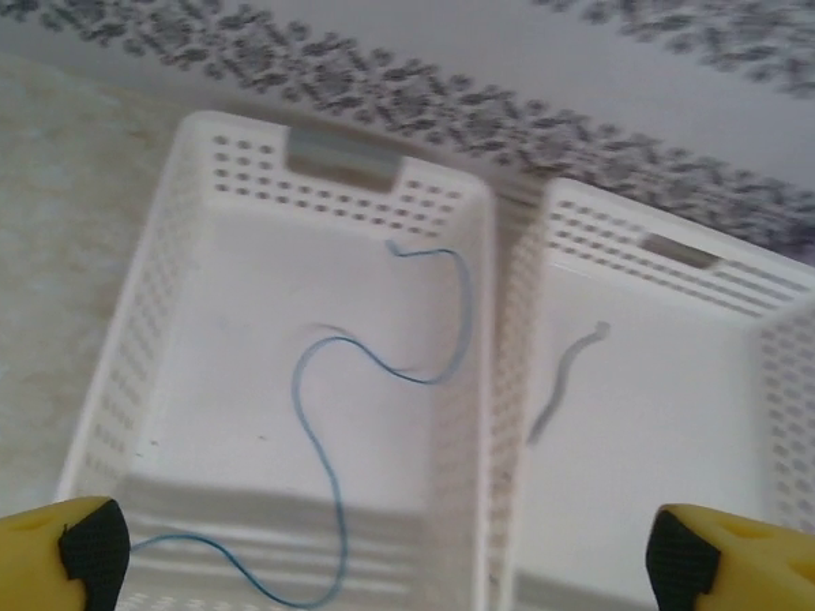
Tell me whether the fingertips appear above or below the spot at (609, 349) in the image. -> below
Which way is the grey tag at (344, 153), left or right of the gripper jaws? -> left
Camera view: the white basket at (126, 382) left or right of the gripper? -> left
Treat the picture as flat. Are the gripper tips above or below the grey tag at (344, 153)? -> below
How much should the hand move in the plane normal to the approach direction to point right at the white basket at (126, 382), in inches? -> 5.7 to the left, 3.3 down
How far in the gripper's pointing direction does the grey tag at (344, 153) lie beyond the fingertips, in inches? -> 11.9
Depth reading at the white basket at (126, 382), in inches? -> 11.7
